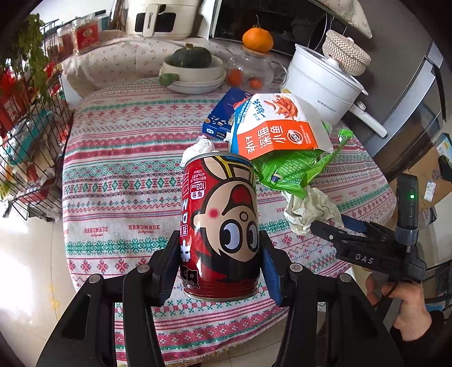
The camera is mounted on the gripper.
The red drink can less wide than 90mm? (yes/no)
yes
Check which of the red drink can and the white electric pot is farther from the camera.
the white electric pot
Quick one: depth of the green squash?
320mm
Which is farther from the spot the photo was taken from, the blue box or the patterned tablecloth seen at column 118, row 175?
the blue box
